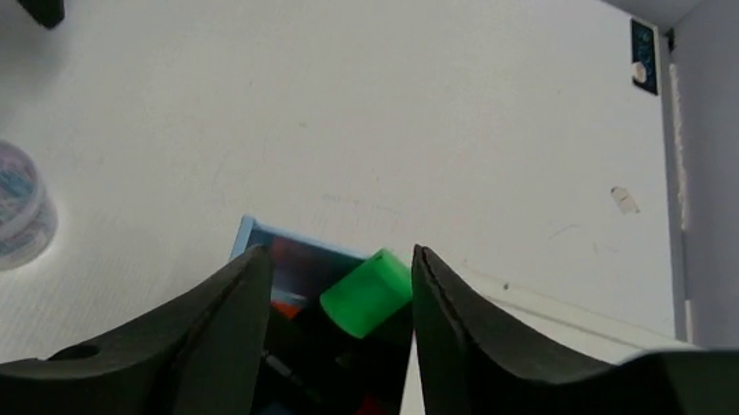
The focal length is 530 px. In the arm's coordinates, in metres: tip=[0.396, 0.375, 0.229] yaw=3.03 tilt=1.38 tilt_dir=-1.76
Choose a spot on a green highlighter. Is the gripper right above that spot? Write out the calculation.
Green highlighter: at (360, 302)
Spot straight below the gripper: (276, 330)
Offset right in the image ≈ 0.026 m
Offset up in the image ≈ 0.006 m
Image right, in the arm's axes = (cos(yaw), sin(yaw)) = (cos(3.03), sin(3.03)) = (-0.994, 0.111)
Image up, in the arm's axes = (-sin(yaw), cos(yaw)) = (-0.111, -0.994)
Move = offset right * image right + offset up * image up = 0.026 * (-0.994, 0.111) + 0.006 * (-0.111, -0.994) = (-0.027, -0.003) m
Goal = tip + move = (0.396, 0.375) + (-0.027, -0.003) = (0.369, 0.372) m
Distance to move = sqrt((-0.027)^2 + (-0.003)^2) = 0.027 m
Lined up (within 0.02 m)? 0.027 >= 0.02, so no
